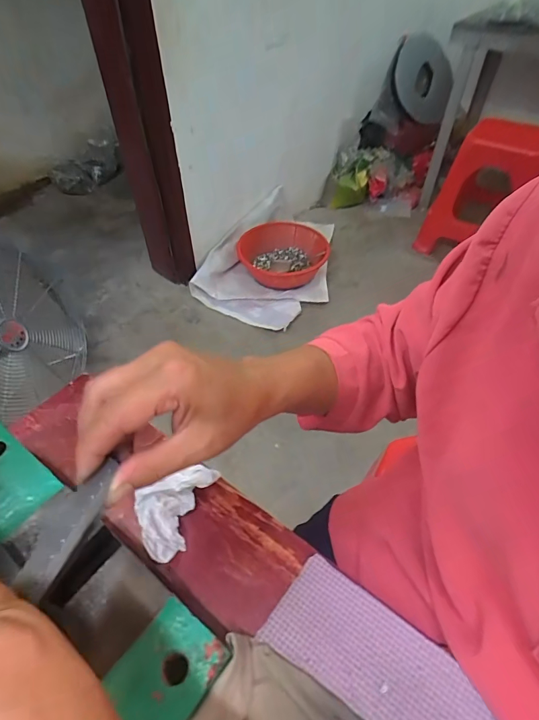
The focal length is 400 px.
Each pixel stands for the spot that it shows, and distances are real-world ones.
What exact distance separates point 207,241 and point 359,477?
3.542 ft

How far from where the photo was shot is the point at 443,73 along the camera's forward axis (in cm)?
211.6

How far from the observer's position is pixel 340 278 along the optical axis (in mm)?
1697

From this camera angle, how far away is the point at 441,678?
0.263m

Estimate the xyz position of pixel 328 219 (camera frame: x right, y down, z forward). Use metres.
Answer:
(0.285, -0.673, 1.935)

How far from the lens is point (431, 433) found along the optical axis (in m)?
0.288

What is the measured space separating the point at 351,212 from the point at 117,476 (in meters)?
2.030

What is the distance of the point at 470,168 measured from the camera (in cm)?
157.5

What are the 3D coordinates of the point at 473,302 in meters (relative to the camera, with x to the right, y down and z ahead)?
(0.133, -0.037, 0.262)

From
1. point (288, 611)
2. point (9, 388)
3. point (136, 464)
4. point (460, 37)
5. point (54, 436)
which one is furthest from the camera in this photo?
point (460, 37)

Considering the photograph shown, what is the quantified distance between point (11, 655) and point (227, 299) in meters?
1.506

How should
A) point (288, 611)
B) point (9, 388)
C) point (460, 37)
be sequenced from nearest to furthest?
point (288, 611), point (9, 388), point (460, 37)

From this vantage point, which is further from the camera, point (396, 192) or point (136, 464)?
point (396, 192)

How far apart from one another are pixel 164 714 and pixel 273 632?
0.086 metres

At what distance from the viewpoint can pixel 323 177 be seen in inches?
80.85

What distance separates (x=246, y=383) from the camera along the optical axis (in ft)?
0.848

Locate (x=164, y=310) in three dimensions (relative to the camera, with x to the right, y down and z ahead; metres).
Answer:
(-0.412, -0.194, 1.581)

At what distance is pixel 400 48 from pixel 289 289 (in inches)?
55.26

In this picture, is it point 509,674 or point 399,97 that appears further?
point 399,97

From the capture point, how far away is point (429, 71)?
6.806ft

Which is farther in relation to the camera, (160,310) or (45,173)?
(45,173)

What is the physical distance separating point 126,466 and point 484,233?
25.6 cm

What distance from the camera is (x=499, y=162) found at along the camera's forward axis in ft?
5.267
